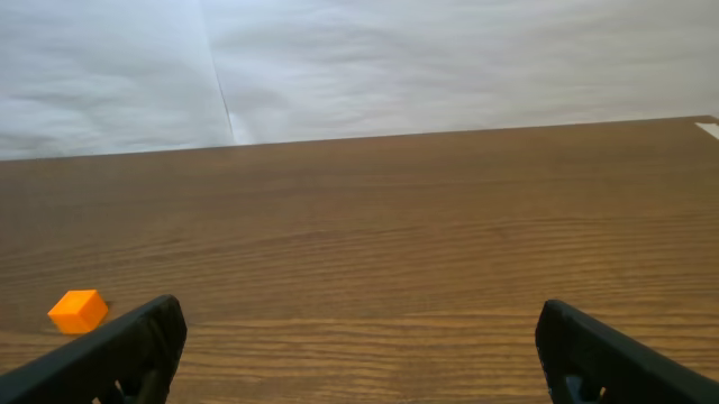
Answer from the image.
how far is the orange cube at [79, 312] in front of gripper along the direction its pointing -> 15.1cm
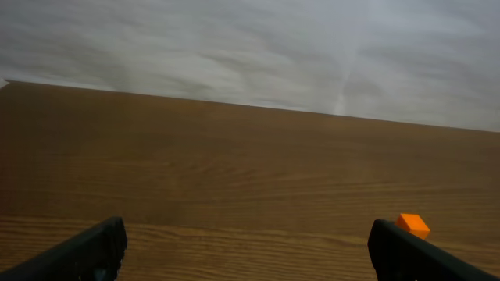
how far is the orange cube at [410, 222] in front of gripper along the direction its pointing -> 18.6cm
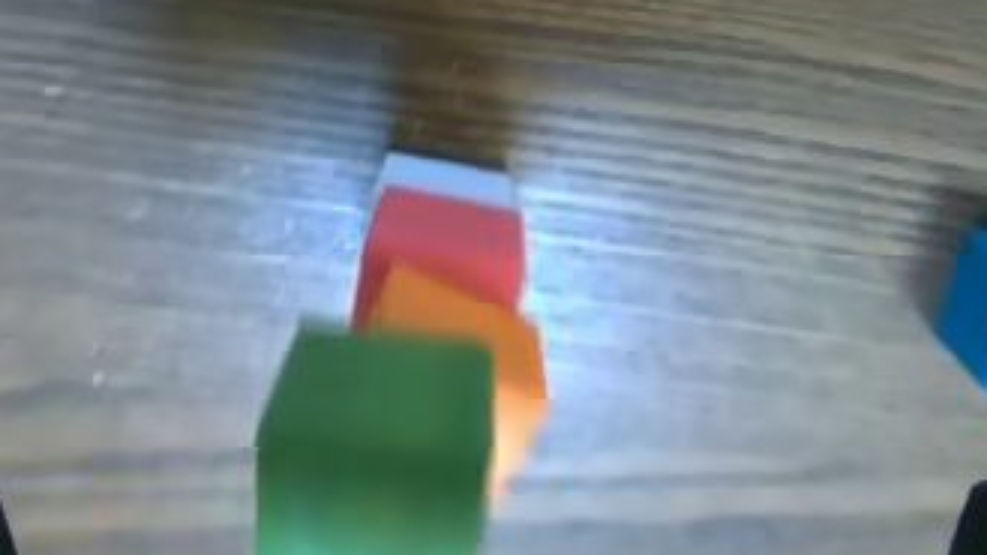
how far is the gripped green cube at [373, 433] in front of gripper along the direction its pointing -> 1.0cm
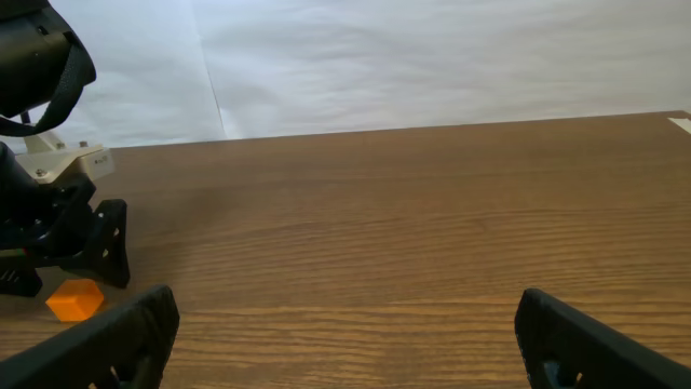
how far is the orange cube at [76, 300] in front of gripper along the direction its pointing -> 15.1cm
